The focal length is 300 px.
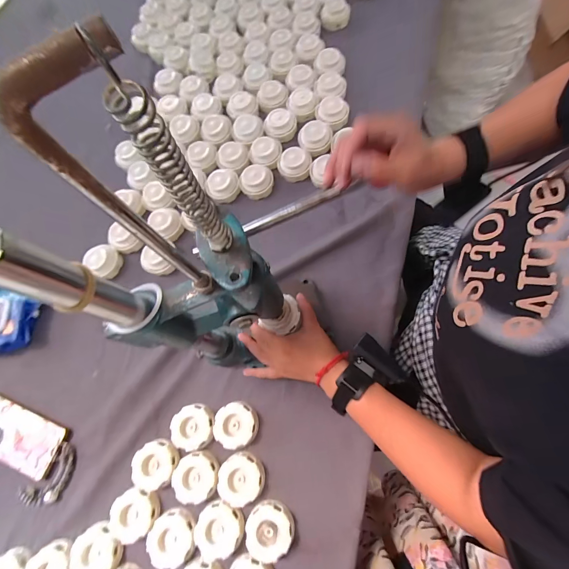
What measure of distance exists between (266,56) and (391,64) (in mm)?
405

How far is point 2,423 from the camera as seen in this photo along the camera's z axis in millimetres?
493

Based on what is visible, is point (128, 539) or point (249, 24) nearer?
point (128, 539)

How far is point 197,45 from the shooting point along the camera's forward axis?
2.255ft

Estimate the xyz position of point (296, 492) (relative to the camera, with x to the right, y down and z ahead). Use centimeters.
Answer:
(1.8, 29.0, 39.8)

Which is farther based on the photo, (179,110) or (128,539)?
(179,110)

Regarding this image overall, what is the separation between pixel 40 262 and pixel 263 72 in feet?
2.06

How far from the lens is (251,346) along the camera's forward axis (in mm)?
419

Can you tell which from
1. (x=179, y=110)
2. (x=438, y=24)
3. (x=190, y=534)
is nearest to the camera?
(x=190, y=534)

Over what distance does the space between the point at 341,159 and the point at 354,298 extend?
0.814 ft

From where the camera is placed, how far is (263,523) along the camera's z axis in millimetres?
374

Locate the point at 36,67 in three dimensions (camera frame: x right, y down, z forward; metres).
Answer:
(-0.075, -0.066, 0.101)

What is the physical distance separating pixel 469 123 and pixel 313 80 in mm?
1067

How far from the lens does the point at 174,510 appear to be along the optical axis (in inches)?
15.99

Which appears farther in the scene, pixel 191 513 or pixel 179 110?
pixel 179 110

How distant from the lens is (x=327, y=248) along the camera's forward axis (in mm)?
511

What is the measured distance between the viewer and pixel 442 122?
1281mm

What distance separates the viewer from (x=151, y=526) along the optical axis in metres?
0.40

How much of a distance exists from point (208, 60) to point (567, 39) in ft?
5.03

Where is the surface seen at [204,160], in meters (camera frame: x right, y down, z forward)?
(-0.147, -0.231, 0.593)

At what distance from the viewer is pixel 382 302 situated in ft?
1.55

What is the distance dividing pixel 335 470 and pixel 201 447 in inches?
7.59

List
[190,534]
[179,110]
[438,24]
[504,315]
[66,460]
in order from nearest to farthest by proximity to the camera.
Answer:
[504,315], [190,534], [66,460], [179,110], [438,24]
